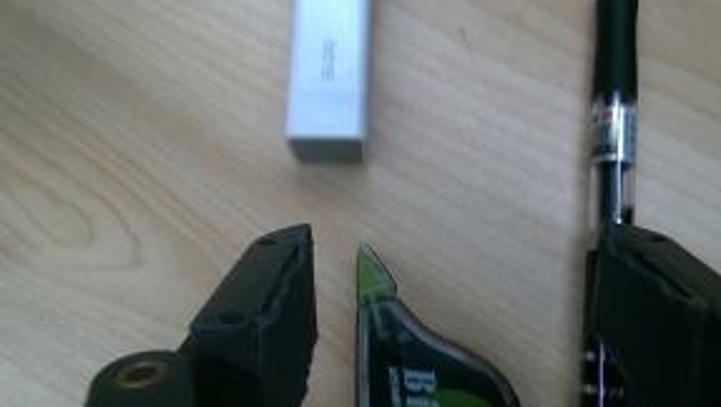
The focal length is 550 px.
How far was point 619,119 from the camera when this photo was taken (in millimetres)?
141

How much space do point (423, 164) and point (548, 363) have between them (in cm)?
6.2

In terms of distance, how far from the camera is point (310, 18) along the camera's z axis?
140mm

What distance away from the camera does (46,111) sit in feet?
0.520

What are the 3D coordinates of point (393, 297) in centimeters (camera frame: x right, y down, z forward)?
(0.8, 2.2, 12.6)

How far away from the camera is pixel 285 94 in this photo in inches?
6.21

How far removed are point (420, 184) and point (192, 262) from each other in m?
0.063

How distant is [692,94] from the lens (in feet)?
0.503

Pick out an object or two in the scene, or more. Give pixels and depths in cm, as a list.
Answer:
- white eraser [330,36]: 13.9 cm
- black pen [611,84]: 14.6 cm

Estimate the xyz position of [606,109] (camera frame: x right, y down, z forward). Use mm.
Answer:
(67, -26, 144)

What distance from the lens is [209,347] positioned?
0.067 metres

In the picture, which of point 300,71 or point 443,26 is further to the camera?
point 443,26

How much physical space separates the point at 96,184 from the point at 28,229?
0.065ft

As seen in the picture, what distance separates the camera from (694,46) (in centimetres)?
15.8

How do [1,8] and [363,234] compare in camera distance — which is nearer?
[363,234]

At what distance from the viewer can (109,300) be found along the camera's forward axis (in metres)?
0.142

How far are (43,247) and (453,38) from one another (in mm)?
125

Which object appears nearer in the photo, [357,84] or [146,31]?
[357,84]
